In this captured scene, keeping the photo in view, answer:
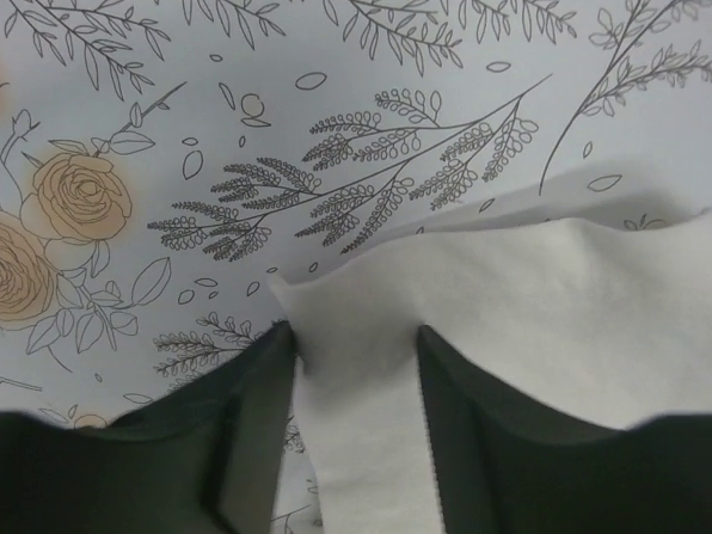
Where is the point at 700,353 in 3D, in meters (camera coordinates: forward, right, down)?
(0.143, 0.107, 0.027)

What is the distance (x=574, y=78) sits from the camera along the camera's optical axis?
118 millimetres

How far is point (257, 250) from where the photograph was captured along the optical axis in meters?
0.139

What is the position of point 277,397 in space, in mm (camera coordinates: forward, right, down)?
(121, -20, 34)

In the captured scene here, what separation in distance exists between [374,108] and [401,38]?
0.057 ft

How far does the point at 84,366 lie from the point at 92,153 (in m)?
0.074

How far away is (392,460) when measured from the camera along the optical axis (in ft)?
0.537

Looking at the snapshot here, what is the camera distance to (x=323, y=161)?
128mm

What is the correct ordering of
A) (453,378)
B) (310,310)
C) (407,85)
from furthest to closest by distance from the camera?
(310,310)
(407,85)
(453,378)

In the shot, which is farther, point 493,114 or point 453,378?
point 493,114

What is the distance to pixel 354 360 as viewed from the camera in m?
0.147

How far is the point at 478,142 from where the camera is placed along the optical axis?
12.5cm

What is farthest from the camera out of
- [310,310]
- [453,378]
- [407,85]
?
[310,310]

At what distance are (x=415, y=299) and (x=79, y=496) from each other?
0.106 m

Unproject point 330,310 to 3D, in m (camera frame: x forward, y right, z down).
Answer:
(0.141, -0.008, 0.013)

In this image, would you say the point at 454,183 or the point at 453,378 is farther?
the point at 454,183

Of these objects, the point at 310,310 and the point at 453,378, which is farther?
the point at 310,310

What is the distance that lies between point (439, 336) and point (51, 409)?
140 mm

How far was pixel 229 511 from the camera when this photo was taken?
3.08 inches

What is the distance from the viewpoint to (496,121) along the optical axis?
0.403 ft

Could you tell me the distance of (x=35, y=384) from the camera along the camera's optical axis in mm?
161

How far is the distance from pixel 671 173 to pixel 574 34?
0.048m

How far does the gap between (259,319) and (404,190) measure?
0.061 metres
